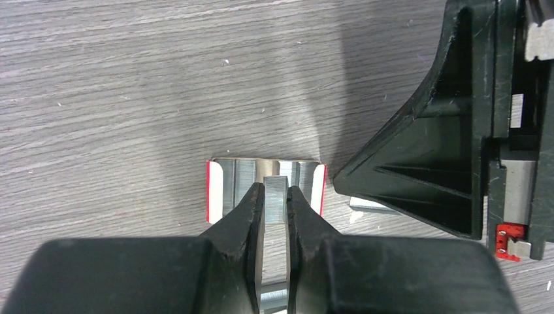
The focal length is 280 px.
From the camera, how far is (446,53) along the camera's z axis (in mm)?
91

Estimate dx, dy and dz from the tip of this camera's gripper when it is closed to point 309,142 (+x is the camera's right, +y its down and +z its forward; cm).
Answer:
(2.3, -2.8, 3.1)

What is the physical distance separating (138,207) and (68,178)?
4.2cm

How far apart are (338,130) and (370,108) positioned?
2.5 centimetres

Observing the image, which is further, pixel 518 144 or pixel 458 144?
pixel 458 144

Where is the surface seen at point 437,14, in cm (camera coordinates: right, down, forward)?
(10.2, -9.2, 17.8)

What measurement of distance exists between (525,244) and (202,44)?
0.175 m

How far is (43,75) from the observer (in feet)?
0.500

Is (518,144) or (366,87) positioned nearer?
(518,144)

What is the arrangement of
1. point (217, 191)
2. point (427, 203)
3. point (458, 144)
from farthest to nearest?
point (217, 191) > point (427, 203) > point (458, 144)

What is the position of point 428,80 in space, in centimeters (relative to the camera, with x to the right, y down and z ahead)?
(5.5, -2.8, 10.1)

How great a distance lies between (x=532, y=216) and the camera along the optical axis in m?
0.094

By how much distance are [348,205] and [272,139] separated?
69mm

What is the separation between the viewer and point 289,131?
0.177 m

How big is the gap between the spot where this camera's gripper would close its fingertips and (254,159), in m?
0.033

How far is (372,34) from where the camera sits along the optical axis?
0.572 ft

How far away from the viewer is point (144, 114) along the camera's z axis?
0.537 feet

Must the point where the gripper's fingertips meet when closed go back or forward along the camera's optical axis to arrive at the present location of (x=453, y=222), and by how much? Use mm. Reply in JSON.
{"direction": "back", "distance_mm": 18}

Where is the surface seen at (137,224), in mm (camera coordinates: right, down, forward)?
(-86, 40, 174)

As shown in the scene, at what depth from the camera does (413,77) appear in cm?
18.3

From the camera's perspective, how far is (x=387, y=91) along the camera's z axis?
7.17 inches

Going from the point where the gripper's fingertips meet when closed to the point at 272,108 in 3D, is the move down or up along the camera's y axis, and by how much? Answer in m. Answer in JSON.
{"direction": "up", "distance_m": 0.048}

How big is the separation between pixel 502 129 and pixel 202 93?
0.468 ft

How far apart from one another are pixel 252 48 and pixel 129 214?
12.5 centimetres

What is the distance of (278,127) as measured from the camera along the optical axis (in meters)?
0.176

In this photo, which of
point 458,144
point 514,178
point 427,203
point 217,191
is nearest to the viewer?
point 514,178

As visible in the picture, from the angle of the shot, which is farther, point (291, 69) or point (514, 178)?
point (291, 69)
